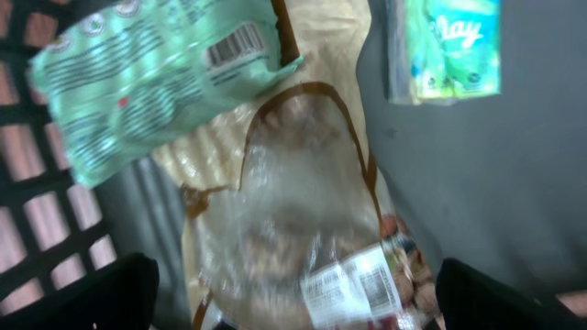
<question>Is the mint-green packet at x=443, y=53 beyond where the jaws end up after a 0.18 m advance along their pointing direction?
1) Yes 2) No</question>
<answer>2) No</answer>
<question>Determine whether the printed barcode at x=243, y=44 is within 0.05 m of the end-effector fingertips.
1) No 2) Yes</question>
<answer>1) No</answer>
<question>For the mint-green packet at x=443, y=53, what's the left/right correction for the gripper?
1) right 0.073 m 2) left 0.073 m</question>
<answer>1) right 0.073 m</answer>
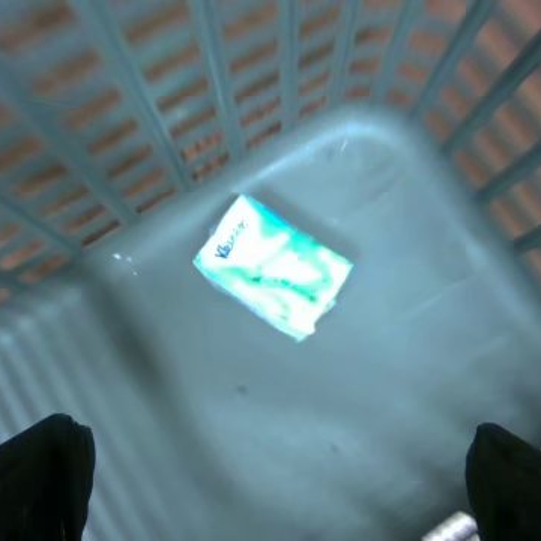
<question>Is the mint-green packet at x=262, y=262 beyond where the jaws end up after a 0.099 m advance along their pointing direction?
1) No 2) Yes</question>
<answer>2) Yes</answer>
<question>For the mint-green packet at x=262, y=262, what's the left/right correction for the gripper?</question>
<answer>Left 0.007 m.</answer>
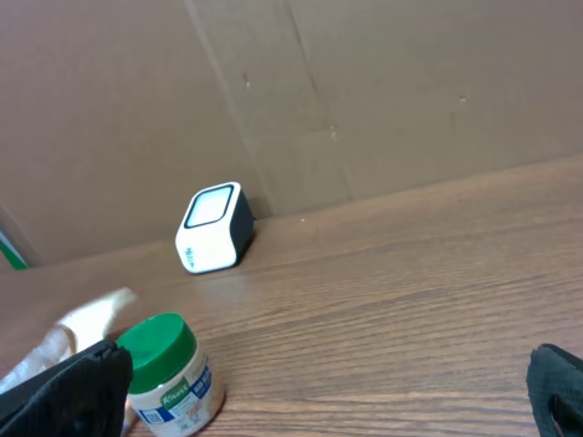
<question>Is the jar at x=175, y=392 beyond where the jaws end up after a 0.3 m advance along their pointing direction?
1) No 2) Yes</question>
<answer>1) No</answer>
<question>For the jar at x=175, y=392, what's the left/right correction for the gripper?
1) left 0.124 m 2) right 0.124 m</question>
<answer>1) left 0.124 m</answer>
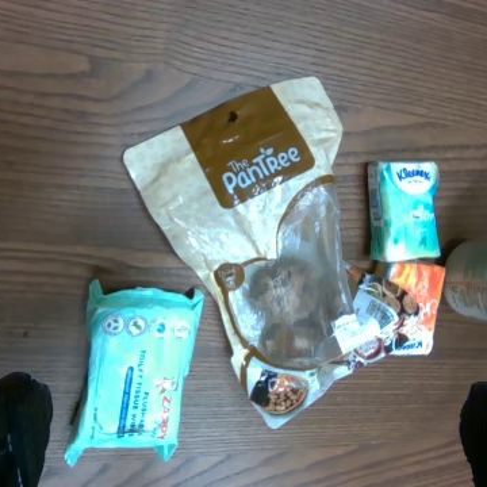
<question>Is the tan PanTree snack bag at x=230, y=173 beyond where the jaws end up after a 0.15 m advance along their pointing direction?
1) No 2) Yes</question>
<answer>2) Yes</answer>
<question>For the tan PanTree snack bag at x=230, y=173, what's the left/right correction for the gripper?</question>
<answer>Left 0.014 m.</answer>
